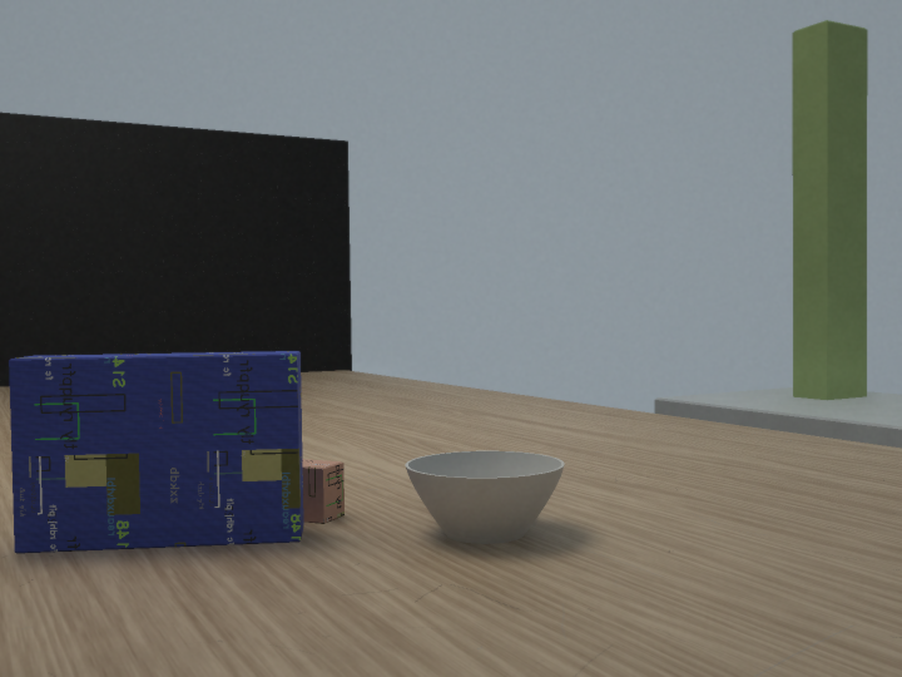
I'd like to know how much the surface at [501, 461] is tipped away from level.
69 degrees.
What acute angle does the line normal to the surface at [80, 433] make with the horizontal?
0 degrees.
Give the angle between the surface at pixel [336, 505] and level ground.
90 degrees.
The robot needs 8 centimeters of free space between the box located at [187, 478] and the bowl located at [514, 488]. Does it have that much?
No.
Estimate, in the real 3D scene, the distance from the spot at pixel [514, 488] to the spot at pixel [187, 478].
17 centimeters.
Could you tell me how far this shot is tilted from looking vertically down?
88 degrees.
